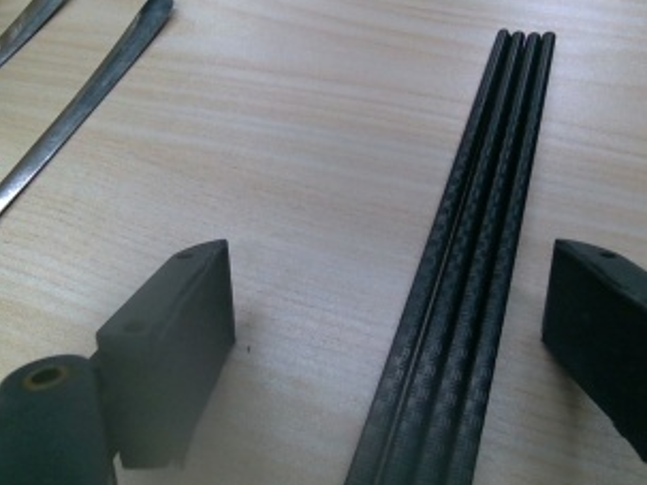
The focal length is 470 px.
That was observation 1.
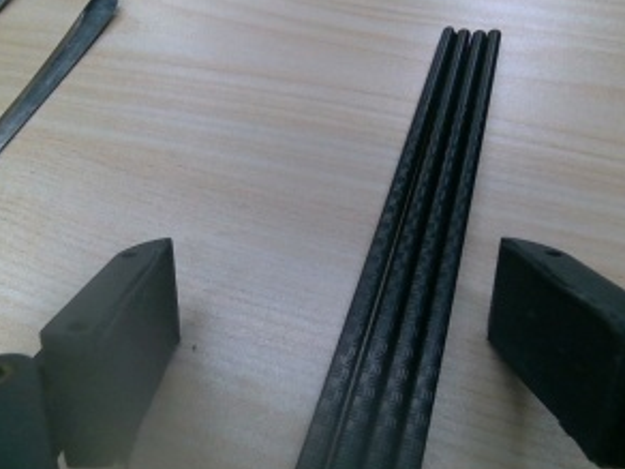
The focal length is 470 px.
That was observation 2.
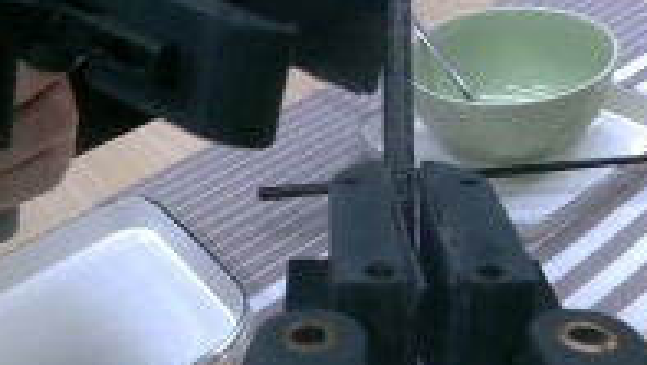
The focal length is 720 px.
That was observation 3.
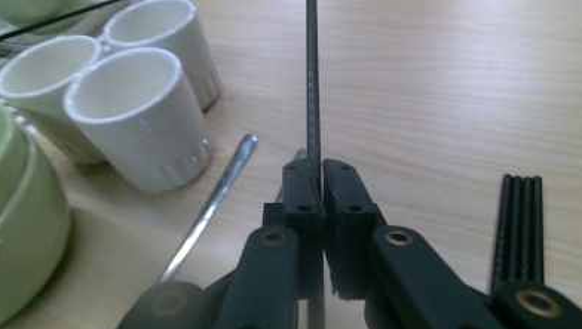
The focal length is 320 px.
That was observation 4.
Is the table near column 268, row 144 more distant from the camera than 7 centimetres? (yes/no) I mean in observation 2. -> Yes.
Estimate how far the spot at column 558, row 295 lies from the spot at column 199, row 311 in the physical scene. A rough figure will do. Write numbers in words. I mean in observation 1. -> Six centimetres.
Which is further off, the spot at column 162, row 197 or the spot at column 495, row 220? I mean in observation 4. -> The spot at column 162, row 197.
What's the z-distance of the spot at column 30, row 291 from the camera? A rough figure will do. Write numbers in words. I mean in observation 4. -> Sixteen centimetres.
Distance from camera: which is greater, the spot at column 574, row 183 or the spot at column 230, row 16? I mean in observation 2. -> The spot at column 230, row 16.
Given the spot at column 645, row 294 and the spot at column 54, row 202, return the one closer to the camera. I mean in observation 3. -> The spot at column 645, row 294.
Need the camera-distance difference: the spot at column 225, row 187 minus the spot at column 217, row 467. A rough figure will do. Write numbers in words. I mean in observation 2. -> Three centimetres.
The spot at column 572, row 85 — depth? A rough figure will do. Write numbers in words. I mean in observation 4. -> Twenty-two centimetres.
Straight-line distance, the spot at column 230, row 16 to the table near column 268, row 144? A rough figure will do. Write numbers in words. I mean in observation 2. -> Six centimetres.
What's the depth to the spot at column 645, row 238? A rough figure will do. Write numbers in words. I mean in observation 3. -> Thirty-six centimetres.
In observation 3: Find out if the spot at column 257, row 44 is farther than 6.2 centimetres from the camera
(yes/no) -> Yes.
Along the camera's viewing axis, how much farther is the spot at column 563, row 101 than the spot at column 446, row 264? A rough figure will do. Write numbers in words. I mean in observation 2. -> Three centimetres.
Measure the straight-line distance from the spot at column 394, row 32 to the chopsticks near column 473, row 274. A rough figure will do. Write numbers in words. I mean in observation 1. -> Nine centimetres.
